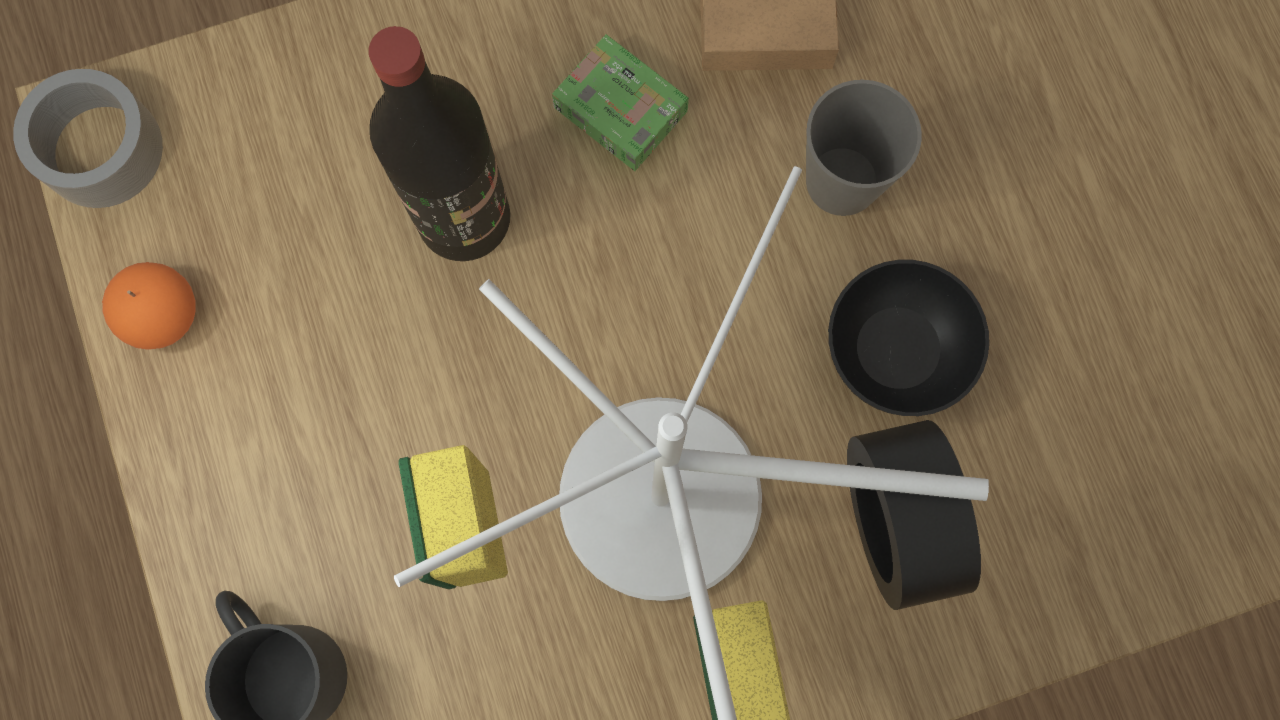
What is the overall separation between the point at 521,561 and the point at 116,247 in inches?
16.29

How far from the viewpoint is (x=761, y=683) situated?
71.7 centimetres

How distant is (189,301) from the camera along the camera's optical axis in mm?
980

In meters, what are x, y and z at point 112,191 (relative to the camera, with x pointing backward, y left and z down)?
(-1.012, 0.417, -0.133)

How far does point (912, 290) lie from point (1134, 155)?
22.4cm

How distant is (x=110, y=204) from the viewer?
103.1 cm

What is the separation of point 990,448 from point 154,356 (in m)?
0.660

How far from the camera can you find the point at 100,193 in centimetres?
100.7

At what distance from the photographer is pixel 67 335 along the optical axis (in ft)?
5.760

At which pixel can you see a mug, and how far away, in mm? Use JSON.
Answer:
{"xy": [272, 669], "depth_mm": 955}

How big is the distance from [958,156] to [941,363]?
176 millimetres

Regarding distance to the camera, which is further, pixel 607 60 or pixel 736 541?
pixel 607 60

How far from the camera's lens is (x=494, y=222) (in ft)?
3.215

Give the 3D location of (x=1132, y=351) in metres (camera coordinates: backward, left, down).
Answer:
(-1.012, -0.389, -0.007)

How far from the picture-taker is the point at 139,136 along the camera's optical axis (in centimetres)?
99.7

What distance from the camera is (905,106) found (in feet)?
3.112

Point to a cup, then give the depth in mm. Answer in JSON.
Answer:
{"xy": [858, 145], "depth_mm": 1033}

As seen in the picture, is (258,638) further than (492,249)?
No
